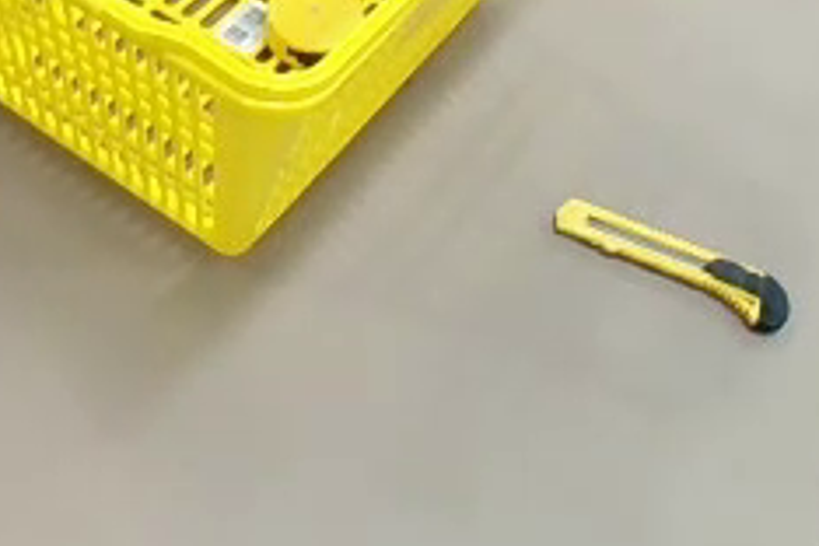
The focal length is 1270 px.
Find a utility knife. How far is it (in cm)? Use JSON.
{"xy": [677, 264], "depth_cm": 69.8}
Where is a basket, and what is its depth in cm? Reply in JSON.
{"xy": [68, 54], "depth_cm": 57.5}
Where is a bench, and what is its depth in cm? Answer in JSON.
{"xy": [243, 446], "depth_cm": 61.6}
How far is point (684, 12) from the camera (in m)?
0.82
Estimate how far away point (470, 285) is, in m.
0.68
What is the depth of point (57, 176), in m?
0.68
